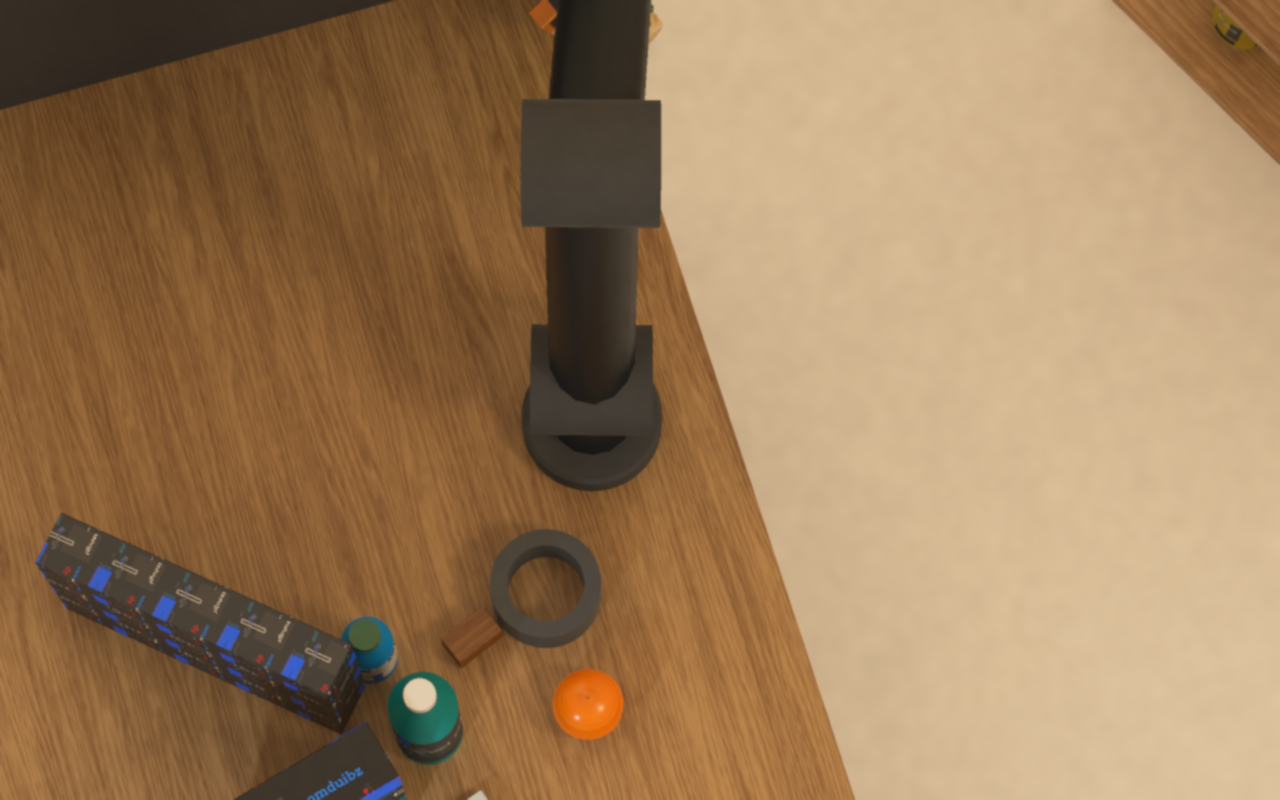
How far from the camera would you say the block seen at 471,637 is? Use a full sentence.
The depth of the block seen at 471,637 is 10.5 ft.
In three-dimensional space, how far apart are the block seen at 471,637 and the box seen at 202,623? Use a full sentence.
The real-world distance between the block seen at 471,637 and the box seen at 202,623 is approximately 1.0 ft.
What's the depth of the box seen at 202,623 in this frame? Use a full sentence.
From the lens, the box seen at 202,623 is about 10.0 ft away.
How far is the bottle seen at 372,648 located from the point at 158,234? Use a full sentence.
The straight-line distance between the bottle seen at 372,648 and the point at 158,234 is 1.7 ft.
Is the camera closer to the point at 802,468 than to the bottle seen at 372,648?
no
